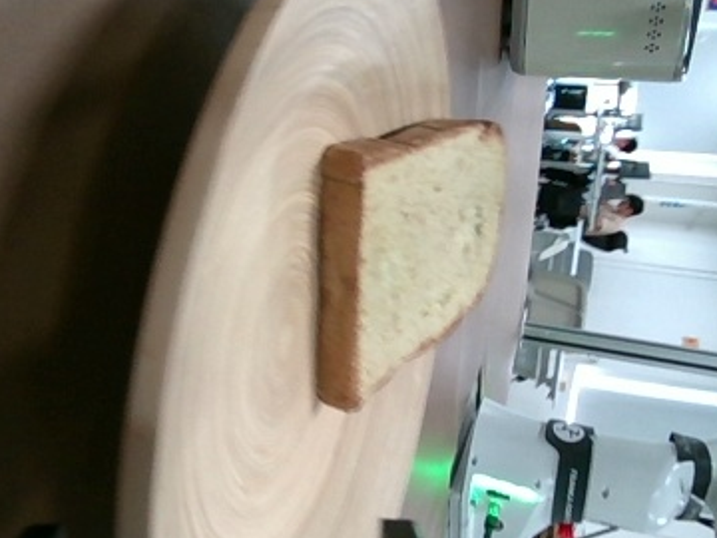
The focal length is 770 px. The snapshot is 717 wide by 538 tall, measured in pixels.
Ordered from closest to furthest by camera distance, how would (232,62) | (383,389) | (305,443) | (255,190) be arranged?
(232,62), (255,190), (305,443), (383,389)

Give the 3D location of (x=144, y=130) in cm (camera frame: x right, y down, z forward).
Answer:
(-6.0, -3.9, 21.2)

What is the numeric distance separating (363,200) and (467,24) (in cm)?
41.1

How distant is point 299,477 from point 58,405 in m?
0.162

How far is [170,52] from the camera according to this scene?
22.0 cm

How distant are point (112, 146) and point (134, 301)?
0.151 feet

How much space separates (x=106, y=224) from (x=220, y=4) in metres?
0.088

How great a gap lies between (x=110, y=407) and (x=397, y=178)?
14.8cm

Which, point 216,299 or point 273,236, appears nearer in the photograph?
point 216,299

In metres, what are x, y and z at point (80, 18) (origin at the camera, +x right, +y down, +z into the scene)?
(-0.067, -0.061, 0.180)

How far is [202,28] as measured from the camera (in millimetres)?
236

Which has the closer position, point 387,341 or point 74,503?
point 74,503

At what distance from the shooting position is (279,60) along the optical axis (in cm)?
20.4

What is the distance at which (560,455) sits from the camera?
0.934 meters

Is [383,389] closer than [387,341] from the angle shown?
No

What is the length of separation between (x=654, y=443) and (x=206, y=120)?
881 mm

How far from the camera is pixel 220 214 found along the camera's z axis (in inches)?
7.63

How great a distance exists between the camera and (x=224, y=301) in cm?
22.4

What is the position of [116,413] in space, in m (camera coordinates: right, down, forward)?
(-0.070, 0.042, 0.216)

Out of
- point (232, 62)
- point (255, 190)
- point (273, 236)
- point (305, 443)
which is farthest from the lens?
point (305, 443)

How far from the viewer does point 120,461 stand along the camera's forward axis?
22.1 cm

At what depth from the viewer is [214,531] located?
23.6cm

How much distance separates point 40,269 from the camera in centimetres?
17.8
